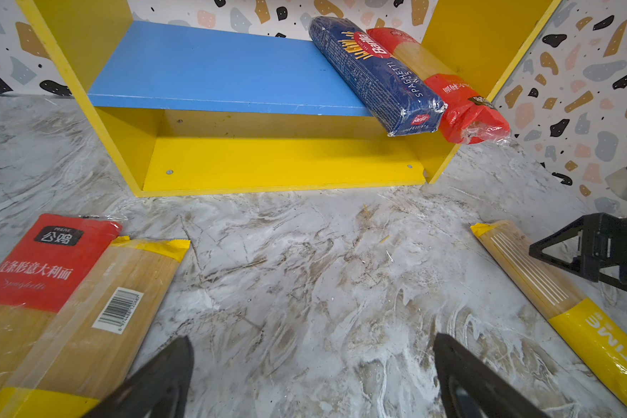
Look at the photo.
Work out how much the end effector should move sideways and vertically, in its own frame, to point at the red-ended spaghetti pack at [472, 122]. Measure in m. 0.191 m to the right; 0.054 m up.
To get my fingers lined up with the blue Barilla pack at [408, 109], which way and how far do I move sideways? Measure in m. 0.105 m to the right.
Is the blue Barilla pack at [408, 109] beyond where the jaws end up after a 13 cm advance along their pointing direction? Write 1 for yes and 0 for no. 1
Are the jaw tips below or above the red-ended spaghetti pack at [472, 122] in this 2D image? Below.
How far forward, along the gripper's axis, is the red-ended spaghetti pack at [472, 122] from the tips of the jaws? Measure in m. 0.236 m.
